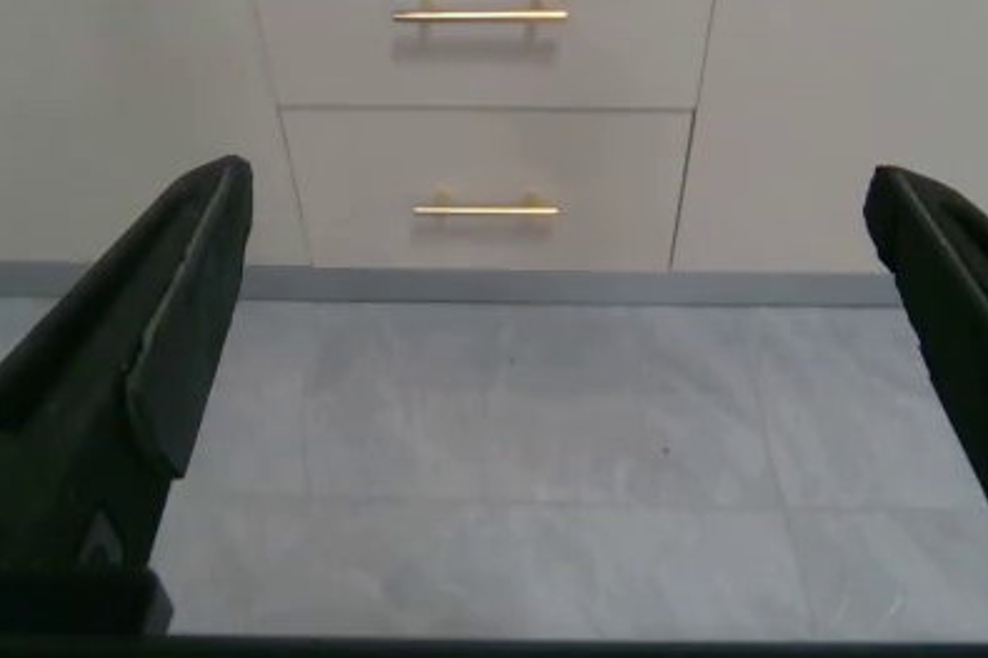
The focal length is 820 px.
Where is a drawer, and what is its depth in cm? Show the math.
Location: (596, 161)
Edge pixels: (298, 190), (679, 190)
Size in the image = 679 - 298 = 381 px
Real size ~ 38.5 cm
Distance = focal length * real size / size in the image = 820 * 38.5 / 381 = 82.9 cm
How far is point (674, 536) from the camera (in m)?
0.77
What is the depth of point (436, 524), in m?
0.78
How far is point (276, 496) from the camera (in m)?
0.80
